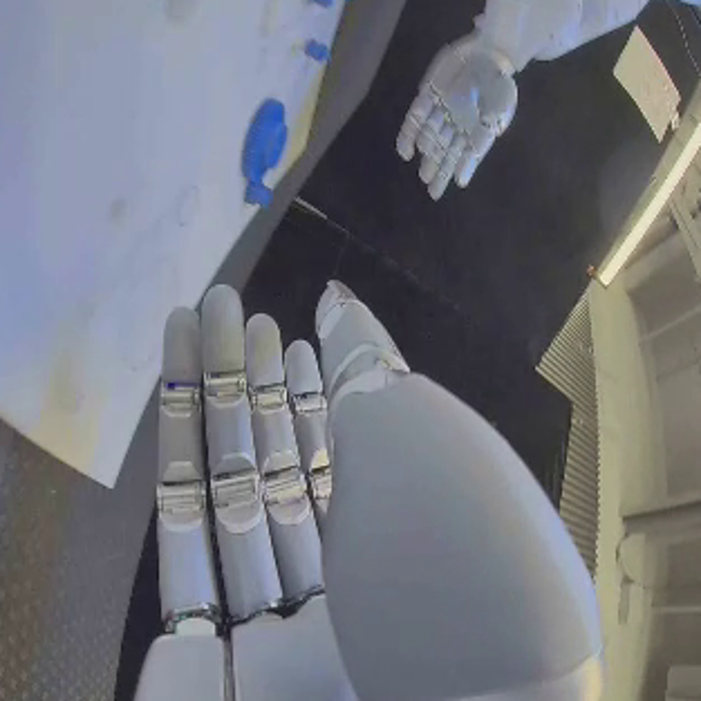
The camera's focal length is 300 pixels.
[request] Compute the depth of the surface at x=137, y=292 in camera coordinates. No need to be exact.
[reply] ~16 cm
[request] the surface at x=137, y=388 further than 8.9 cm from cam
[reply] Yes
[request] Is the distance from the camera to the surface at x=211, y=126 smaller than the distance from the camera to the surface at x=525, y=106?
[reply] Yes
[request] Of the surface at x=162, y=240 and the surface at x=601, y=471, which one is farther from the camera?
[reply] The surface at x=601, y=471
